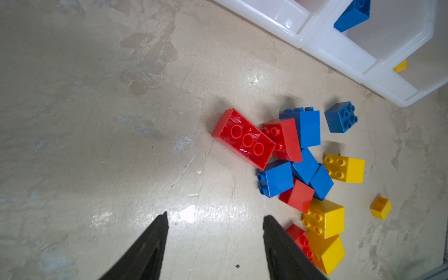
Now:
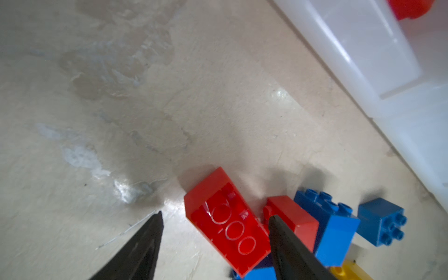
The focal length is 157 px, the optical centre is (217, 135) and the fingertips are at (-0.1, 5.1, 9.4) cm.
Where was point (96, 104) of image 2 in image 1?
[145, 95]
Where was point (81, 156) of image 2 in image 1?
[145, 130]
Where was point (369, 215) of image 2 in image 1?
[332, 115]
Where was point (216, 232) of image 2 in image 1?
[237, 144]
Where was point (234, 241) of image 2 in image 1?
[250, 147]
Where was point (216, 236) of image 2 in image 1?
[238, 146]
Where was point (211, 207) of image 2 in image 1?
[228, 128]
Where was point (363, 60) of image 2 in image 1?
[277, 16]
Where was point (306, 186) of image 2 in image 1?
[283, 109]
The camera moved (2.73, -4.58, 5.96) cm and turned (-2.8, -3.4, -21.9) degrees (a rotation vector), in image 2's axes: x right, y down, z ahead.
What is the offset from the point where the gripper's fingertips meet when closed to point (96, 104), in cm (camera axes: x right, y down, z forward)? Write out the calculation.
Same point in image 1: (145, 95)
Lens distortion: small
With the camera's turn undone = (145, 95) rotated by (2.8, 3.4, 21.9) degrees = (176, 66)
Shift in x = 176 - 96 = 80 px
Pixels from centre = 176 - 217 = -41 px
Depth = (focal length × move right - pixels from centre × move ahead) / shift = (157 × 2.73 - (-41) × 5.96) / 80 = (428.61 - (-244.36)) / 80 = 672.97 / 80 = 8.4 cm
Right of the camera = (x - centre x) × depth / focal length = (96 - 217) × 8.4 / 157 = -6.5 cm
Down from the camera = (y - centre y) × depth / focal length = (104 - 135) × 8.4 / 157 = -1.7 cm
From the fingertips = (right, down, depth) - fingertips = (-6.5, -1.7, 8.4) - (-0.1, 5.1, 9.4) = (-6.4, -6.8, -1.0) cm
Between the fingers? no
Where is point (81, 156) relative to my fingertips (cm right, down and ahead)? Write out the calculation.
Same point in image 1: (145, 130)
Lens distortion: small
With the camera's turn undone = (145, 130) rotated by (2.8, 3.4, 21.9) degrees = (164, 98)
Shift in x = 164 - 81 = 83 px
Pixels from centre = 164 - 217 = -53 px
Depth = (focal length × move right - pixels from centre × move ahead) / shift = (157 × 2.73 - (-53) × 5.96) / 83 = (428.61 - (-315.88)) / 83 = 744.49 / 83 = 9.0 cm
Right of the camera = (x - centre x) × depth / focal length = (81 - 217) × 9.0 / 157 = -7.8 cm
Down from the camera = (y - centre y) × depth / focal length = (156 - 135) × 9.0 / 157 = 1.2 cm
From the fingertips = (right, down, depth) - fingertips = (-7.8, 1.2, 9.0) - (-0.1, 5.1, 9.4) = (-7.7, -3.9, -0.4) cm
Between the fingers? no
